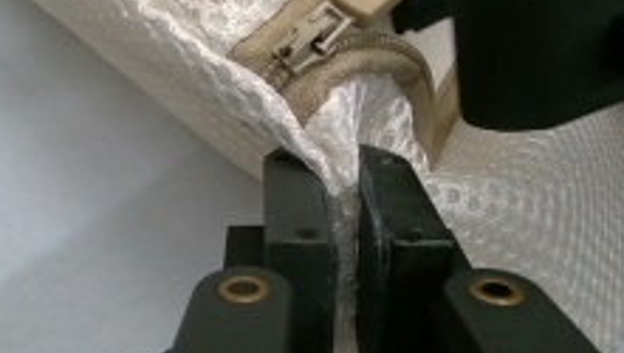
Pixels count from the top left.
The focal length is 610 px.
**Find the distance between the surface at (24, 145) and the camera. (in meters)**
Roughly 0.120 m

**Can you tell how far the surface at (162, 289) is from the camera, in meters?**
Roughly 0.115 m

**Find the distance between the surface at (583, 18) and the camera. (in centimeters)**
Roughly 9.2 cm

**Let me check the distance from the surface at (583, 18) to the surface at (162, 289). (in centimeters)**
Roughly 8.4 cm

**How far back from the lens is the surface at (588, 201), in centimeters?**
Roughly 15.1 cm

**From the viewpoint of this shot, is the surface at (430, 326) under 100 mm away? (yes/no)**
Yes

